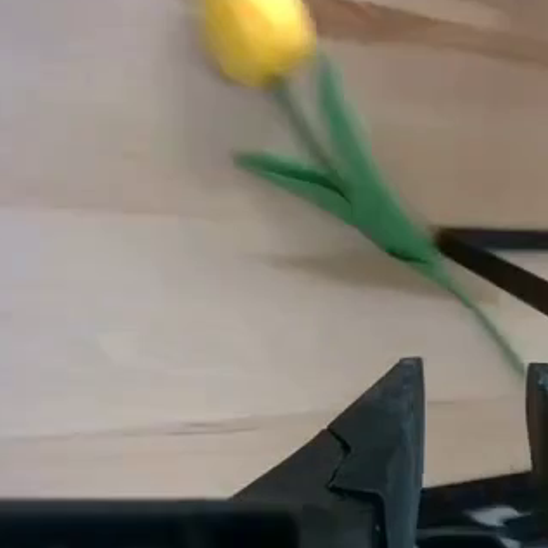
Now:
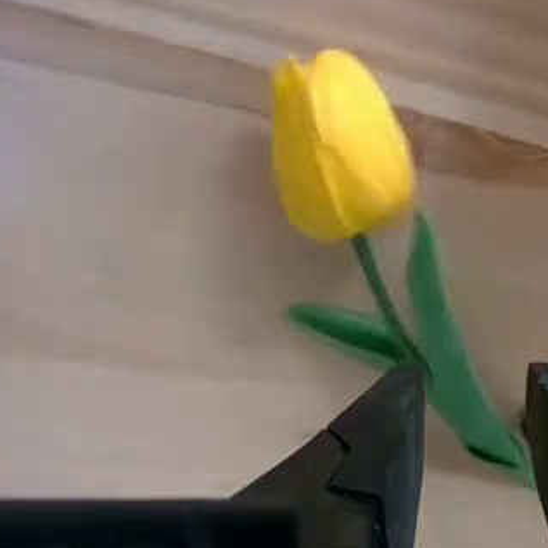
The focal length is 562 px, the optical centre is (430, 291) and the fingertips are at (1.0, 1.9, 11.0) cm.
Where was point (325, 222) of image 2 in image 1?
[248, 63]
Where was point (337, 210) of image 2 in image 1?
[257, 45]
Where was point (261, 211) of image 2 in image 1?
[201, 74]
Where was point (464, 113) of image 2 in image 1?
out of view
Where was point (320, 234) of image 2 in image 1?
[247, 79]
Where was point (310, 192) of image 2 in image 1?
[232, 35]
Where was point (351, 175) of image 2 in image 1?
[263, 18]
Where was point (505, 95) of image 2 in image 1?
out of view
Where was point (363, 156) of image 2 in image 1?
[269, 4]
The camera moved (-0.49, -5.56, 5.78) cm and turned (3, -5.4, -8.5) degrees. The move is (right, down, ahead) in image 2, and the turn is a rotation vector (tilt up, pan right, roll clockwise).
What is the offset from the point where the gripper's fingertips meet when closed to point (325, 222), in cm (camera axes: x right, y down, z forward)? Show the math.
In image 1: (248, 63)
Lens distortion: small
Corrected for the turn = (248, 63) rotated by (-3, 5.4, 8.5) degrees = (339, 82)
Disparity in y = 82 − 222 = -140 px
Pixels from centre = 82 − 291 = -209 px
Depth = (focal length × move down − pixels from centre × move ahead) / disparity = (562 × (-5.56) − (-209) × 5.78) / (-140) = (-3124.72 − (-1208.02)) / (-140) = -1916.7 / (-140) = 13.7 cm
Right of the camera = (x − centre x) × depth / focal length = (325 − 430) × 13.7 / 562 = -2.6 cm
Down from the camera = (y − centre y) × depth / focal length = (222 − 291) × 13.7 / 562 = -1.7 cm
Offset = (right, down, depth) − fingertips = (-2.6, -1.7, 13.7) − (1.0, 1.9, 11.0) = (-3.6, -3.6, 2.7) cm
Between the fingers? no
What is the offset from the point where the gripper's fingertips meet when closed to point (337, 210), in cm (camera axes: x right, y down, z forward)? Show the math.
In image 1: (257, 45)
Lens distortion: small
Corrected for the turn = (257, 45) rotated by (-3, 5.4, 8.5) degrees = (351, 66)
Disparity in y = 66 − 210 = -144 px
Pixels from centre = 66 − 291 = -225 px
Depth = (focal length × move down − pixels from centre × move ahead) / disparity = (562 × (-5.56) − (-225) × 5.78) / (-144) = (-3124.72 − (-1300.5)) / (-144) = -1824.22 / (-144) = 12.7 cm
Right of the camera = (x − centre x) × depth / focal length = (337 − 430) × 12.7 / 562 = -2.1 cm
Down from the camera = (y − centre y) × depth / focal length = (210 − 291) × 12.7 / 562 = -1.8 cm
Offset = (right, down, depth) − fingertips = (-2.1, -1.8, 12.7) − (1.0, 1.9, 11.0) = (-3.1, -3.7, 1.7) cm
Between the fingers? no
